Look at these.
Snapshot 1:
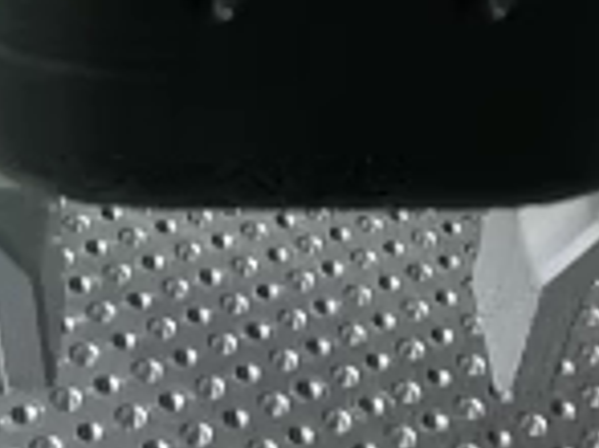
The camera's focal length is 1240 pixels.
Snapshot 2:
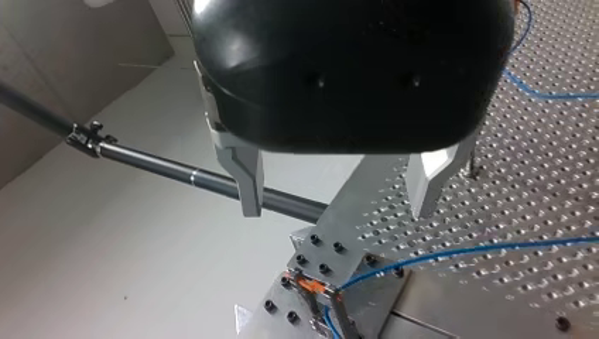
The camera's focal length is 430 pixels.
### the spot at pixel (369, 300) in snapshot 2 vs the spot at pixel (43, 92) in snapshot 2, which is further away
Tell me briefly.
The spot at pixel (43, 92) in snapshot 2, I'd say.

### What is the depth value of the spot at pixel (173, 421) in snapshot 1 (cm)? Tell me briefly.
About 36.3 centimetres.

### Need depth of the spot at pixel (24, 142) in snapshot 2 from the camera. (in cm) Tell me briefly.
Estimated at 216.9 centimetres.

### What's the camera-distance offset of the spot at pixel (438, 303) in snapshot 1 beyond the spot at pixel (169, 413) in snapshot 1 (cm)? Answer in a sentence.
The gap is 6.5 centimetres.

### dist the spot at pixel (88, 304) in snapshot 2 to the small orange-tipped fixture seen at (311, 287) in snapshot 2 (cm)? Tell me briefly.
Somewhere around 149.8 centimetres.

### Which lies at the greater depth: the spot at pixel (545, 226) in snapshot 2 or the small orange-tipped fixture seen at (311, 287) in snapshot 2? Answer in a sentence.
The spot at pixel (545, 226) in snapshot 2 sits farther back.

